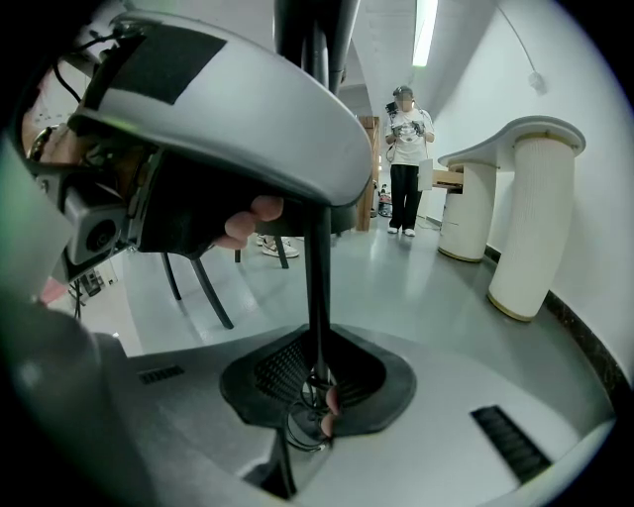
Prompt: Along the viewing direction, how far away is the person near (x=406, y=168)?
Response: Around 126.1 cm.

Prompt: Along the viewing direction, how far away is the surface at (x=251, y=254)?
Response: Around 99.2 cm.

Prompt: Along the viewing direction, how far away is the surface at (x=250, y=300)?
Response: Around 55.3 cm.

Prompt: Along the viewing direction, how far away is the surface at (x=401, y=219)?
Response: Around 151.3 cm.

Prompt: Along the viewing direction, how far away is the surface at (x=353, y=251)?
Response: Around 108.1 cm.

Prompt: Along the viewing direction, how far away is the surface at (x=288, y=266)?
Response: Around 82.3 cm.

